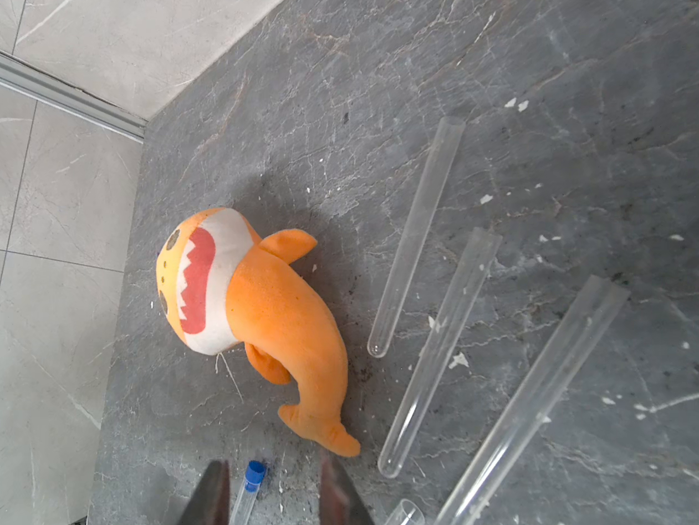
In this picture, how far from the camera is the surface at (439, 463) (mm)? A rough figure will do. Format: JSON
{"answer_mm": 229}
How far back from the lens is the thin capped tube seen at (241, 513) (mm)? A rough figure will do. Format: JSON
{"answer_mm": 322}
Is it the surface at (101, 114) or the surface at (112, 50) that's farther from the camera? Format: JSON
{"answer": "surface at (101, 114)"}
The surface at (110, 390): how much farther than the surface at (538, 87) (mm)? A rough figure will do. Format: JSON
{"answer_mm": 342}
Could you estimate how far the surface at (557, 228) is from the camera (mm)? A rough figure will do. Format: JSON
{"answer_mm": 214}
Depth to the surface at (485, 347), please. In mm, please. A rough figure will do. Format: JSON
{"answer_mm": 225}
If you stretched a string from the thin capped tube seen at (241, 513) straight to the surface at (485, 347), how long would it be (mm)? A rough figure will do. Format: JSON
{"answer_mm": 258}
